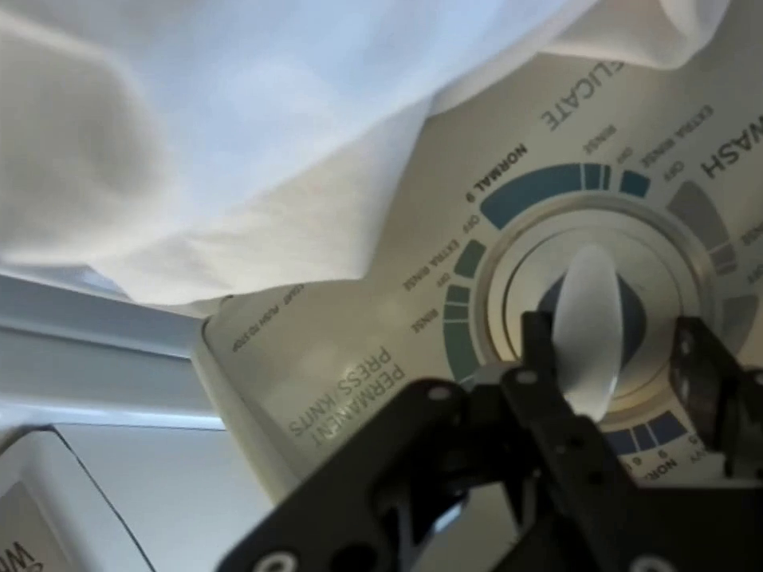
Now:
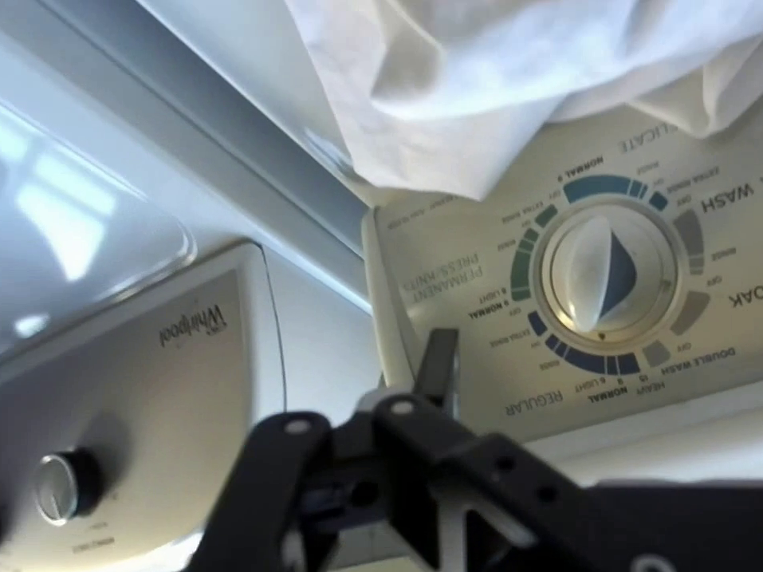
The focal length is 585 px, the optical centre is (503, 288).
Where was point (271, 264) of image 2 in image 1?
[80, 446]
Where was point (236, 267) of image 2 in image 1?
[21, 476]
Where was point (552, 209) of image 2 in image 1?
[475, 246]
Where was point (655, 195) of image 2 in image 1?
[626, 176]
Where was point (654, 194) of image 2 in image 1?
[625, 175]
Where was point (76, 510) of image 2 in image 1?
out of view
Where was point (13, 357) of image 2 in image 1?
out of view
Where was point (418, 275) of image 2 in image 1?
[308, 406]
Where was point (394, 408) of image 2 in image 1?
on the gripper
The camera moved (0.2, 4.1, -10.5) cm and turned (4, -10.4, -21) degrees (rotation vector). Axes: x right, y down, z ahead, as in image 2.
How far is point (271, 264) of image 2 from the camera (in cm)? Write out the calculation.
Same point in image 1: (80, 446)
Lens distortion: small
Without the rotation = (80, 446) rotated by (-4, 10.4, 21) degrees = (188, 340)
Shift in x = 188 − 271 = -83 px
Pixels from centre = 188 − 503 = -315 px
Depth = (focal length × move right − pixels from centre × move ahead) / shift = (585 × 0.2 − (-315) × (-10.5)) / (-83) = (117 − 3307.5) / (-83) = -3190.5 / (-83) = 38.4 cm
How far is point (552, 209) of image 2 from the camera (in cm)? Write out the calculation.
Same point in image 1: (475, 246)
Lens distortion: small
Without the rotation = (475, 246) rotated by (-4, 10.4, 21) degrees = (589, 298)
Shift in y = 298 − 209 = 89 px
Pixels from centre = 298 − 288 = 10 px
Depth = (focal length × move down − pixels from centre × move ahead) / shift = (585 × 4.1 − 10 × (-10.5)) / 89 = (2398.5 − (-105)) / 89 = 2503.5 / 89 = 28.1 cm
